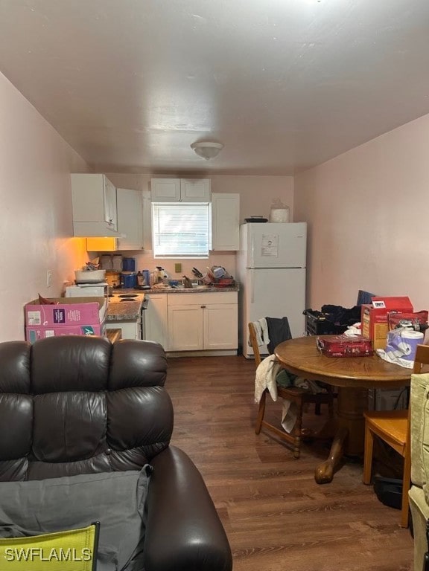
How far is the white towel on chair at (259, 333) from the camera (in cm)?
319.1
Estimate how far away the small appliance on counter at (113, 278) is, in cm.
503.5
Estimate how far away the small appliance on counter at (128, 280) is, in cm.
500.0
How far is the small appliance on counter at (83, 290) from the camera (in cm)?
341.8
